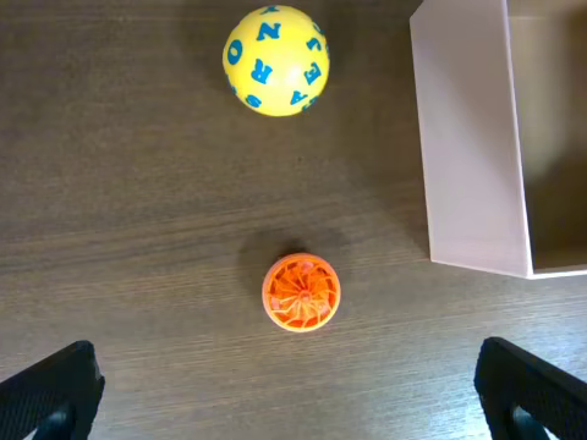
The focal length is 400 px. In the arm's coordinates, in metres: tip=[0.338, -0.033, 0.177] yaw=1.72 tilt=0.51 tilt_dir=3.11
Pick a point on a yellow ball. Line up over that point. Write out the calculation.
Yellow ball: at (275, 50)
Spot straight below the gripper: (264, 284)
Error right in the picture ~ 0.003 m
Error up in the picture ~ 0.135 m
Picture right, in the arm's axes = (cos(yaw), sin(yaw)) = (cos(1.72), sin(1.72)) = (-0.149, 0.989)
Picture up, in the arm's axes = (-sin(yaw), cos(yaw)) = (-0.989, -0.149)
Move = error right * picture right + error up * picture up = 0.003 * (-0.149, 0.989) + 0.135 * (-0.989, -0.149) = (-0.134, -0.017) m
Target = tip + move = (0.338, -0.033) + (-0.134, -0.017) = (0.204, -0.050) m
Length of the move = sqrt((-0.134)**2 + (-0.017)**2) = 0.135 m
Lined up before the move (within 0.02 m)? 0.135 >= 0.02, so no
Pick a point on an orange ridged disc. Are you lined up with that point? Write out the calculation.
Orange ridged disc: at (300, 293)
Spot straight below the gripper: (264, 284)
Error right in the picture ~ 0.023 m
Error up in the picture ~ -0.007 m
Picture right, in the arm's axes = (cos(yaw), sin(yaw)) = (cos(1.72), sin(1.72)) = (-0.149, 0.989)
Picture up, in the arm's axes = (-sin(yaw), cos(yaw)) = (-0.989, -0.149)
Move = error right * picture right + error up * picture up = 0.023 * (-0.149, 0.989) + (-0.007) * (-0.989, -0.149) = (0.003, 0.024) m
Target = tip + move = (0.338, -0.033) + (0.003, 0.024) = (0.341, -0.009) m
Length of the move = sqrt(0.003**2 + 0.024**2) = 0.024 m
Lined up (within 0.02 m)? 0.024 >= 0.02, so no
